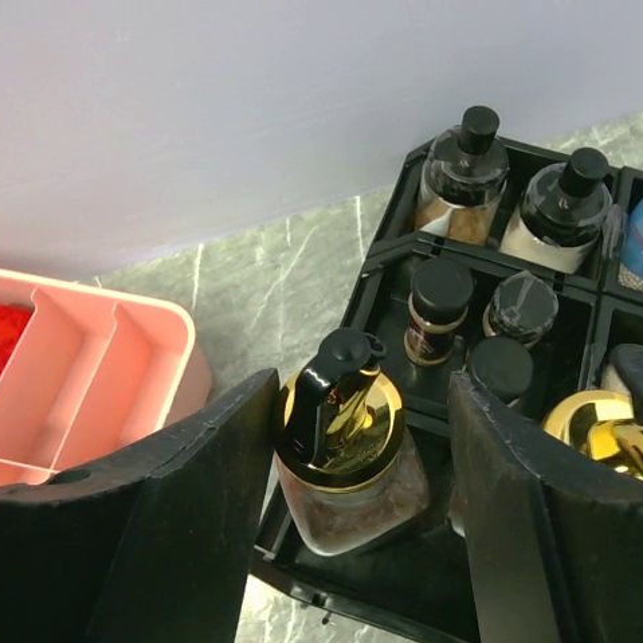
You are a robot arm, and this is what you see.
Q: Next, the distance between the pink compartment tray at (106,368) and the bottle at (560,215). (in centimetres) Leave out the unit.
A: 32.5
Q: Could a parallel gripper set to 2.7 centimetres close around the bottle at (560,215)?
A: Nope
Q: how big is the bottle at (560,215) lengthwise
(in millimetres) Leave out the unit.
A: 87
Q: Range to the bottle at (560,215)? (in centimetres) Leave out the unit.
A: 35.5
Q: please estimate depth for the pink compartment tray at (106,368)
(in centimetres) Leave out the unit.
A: 35.7
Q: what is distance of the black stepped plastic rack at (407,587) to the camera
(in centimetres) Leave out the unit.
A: 35.5
